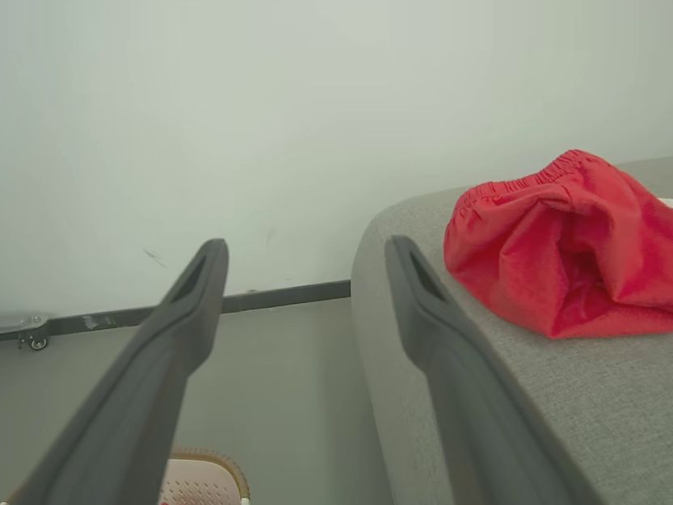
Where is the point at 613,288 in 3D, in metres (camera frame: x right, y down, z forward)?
(0.185, 0.025, 0.288)

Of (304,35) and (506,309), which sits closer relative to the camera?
(506,309)

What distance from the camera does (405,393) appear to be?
1.197 ft

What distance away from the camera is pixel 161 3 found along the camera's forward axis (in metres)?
0.658

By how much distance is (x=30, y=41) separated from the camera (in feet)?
2.156

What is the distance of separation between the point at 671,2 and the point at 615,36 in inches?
3.97

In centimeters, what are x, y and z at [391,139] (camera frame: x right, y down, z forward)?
(10.6, -22.2, 81.6)

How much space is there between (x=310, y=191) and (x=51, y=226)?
1.919 feet

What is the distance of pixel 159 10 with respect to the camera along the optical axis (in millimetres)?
662

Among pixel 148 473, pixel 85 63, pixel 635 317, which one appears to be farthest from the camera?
pixel 85 63

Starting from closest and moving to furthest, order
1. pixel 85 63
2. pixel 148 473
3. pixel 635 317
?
pixel 148 473, pixel 635 317, pixel 85 63

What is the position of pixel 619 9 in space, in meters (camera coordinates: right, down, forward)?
(0.480, -0.415, 0.738)

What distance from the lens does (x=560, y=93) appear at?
2.638 ft

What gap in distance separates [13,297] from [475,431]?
1.169 m

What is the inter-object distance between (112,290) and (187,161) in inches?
15.42

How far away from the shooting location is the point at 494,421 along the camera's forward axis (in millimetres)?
65

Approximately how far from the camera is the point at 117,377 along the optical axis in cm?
6.7

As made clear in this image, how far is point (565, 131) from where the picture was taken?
843 mm

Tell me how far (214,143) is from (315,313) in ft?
1.472

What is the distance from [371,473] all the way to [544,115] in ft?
2.381

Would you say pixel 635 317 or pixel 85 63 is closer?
pixel 635 317

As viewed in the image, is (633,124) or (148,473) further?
(633,124)

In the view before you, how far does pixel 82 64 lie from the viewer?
68.6 centimetres
